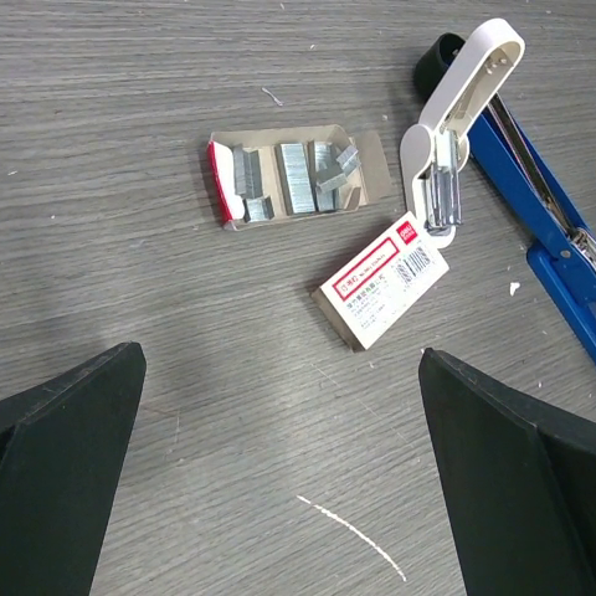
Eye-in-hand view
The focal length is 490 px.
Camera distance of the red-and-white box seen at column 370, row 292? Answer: 23.5 cm
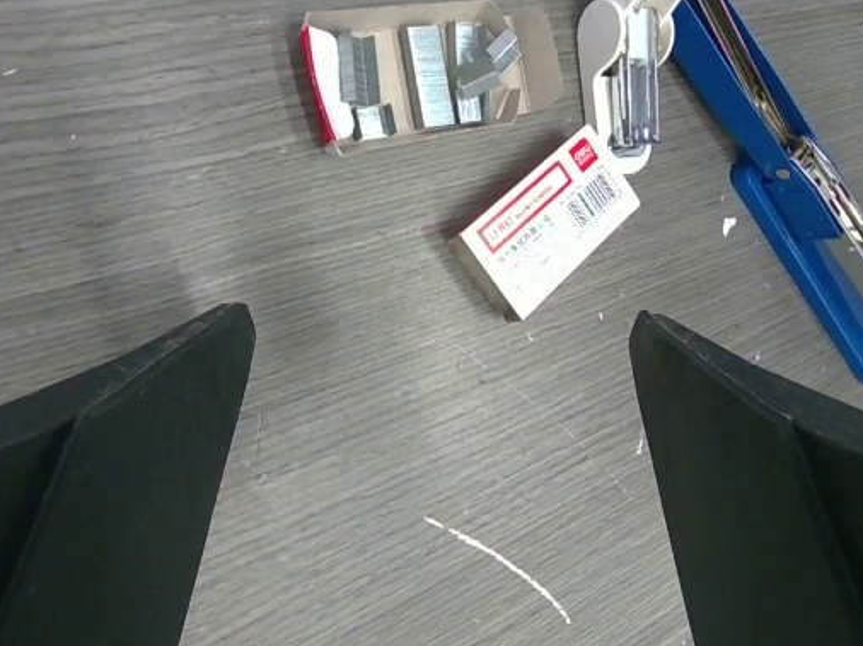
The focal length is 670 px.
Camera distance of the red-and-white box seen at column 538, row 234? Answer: 23.3 cm
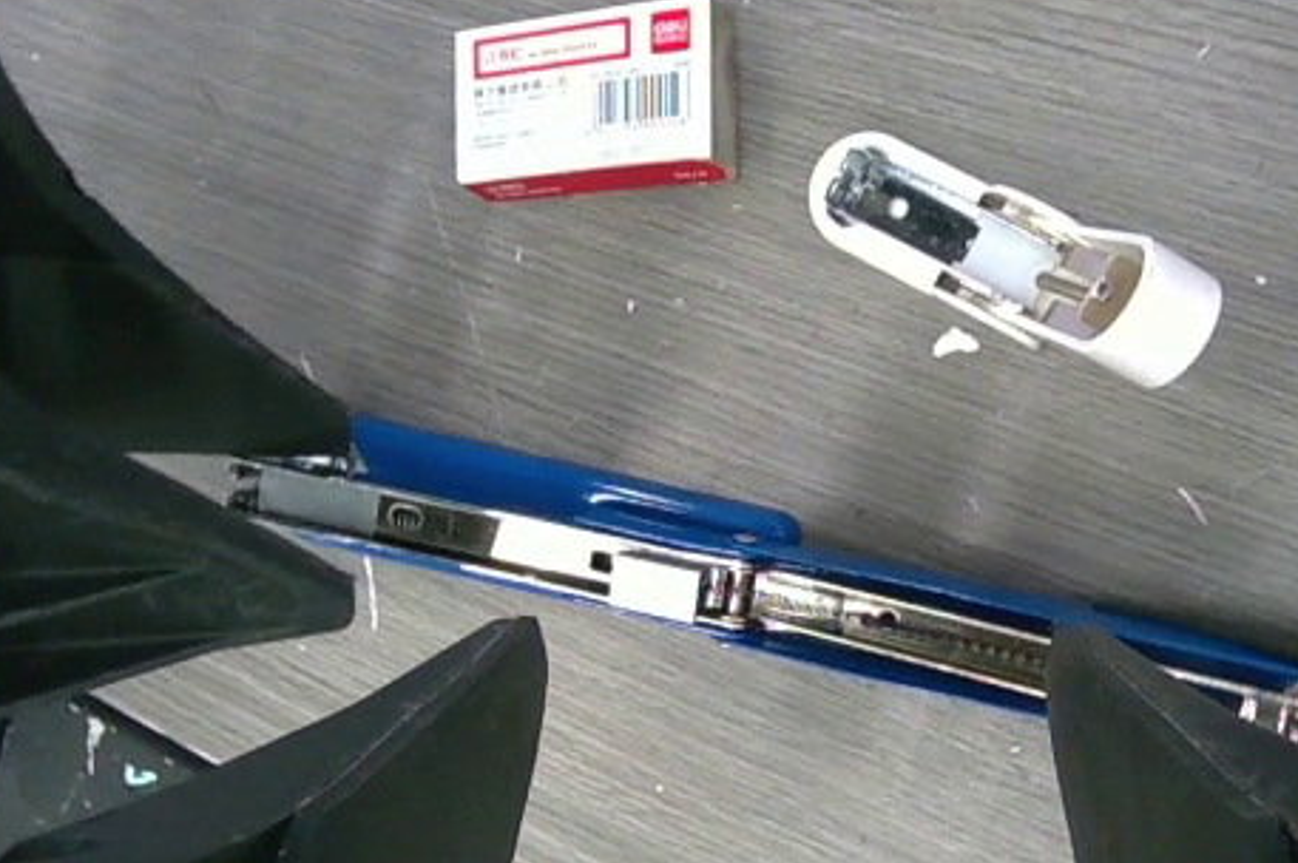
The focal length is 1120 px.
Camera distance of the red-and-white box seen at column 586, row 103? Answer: 26.3 cm
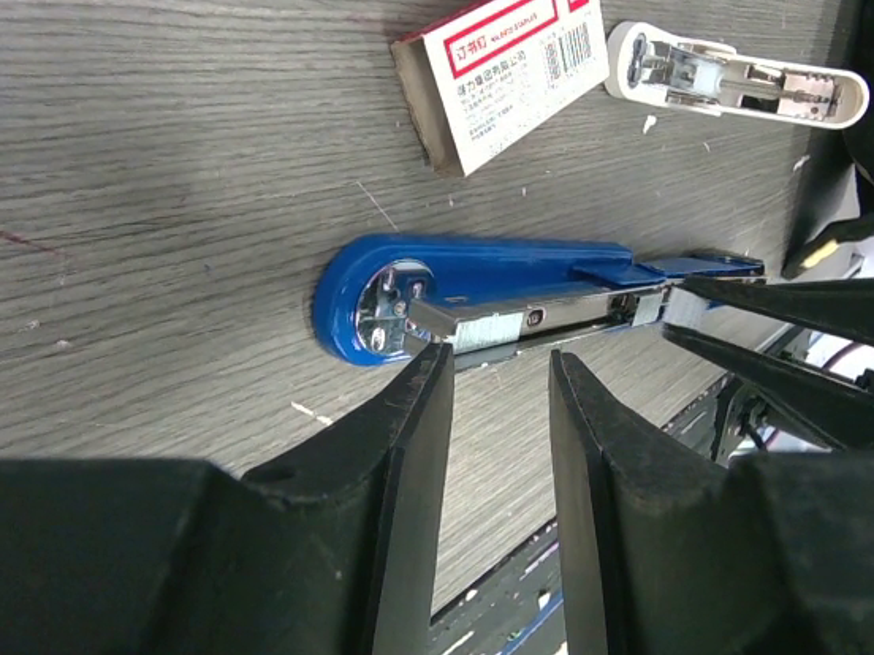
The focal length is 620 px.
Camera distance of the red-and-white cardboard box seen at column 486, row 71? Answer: 16.0 cm
